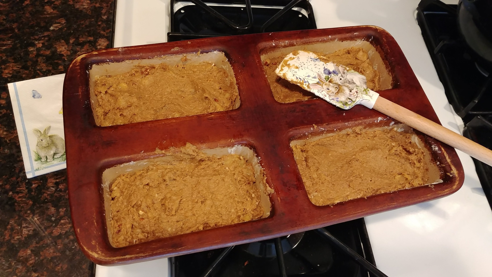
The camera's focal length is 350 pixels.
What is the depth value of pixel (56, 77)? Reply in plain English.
From the lens, pixel (56, 77) is about 41.0 cm away.
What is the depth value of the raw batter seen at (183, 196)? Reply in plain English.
From the lens, the raw batter seen at (183, 196) is about 33.3 cm away.
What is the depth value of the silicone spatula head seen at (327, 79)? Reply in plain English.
From the lens, the silicone spatula head seen at (327, 79) is about 38.9 cm away.
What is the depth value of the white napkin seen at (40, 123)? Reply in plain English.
From the lens, the white napkin seen at (40, 123) is about 38.6 cm away.
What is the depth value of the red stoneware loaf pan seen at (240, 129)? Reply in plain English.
From the lens, the red stoneware loaf pan seen at (240, 129) is about 35.3 cm away.
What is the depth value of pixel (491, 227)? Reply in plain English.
From the lens, pixel (491, 227) is about 38.8 cm away.
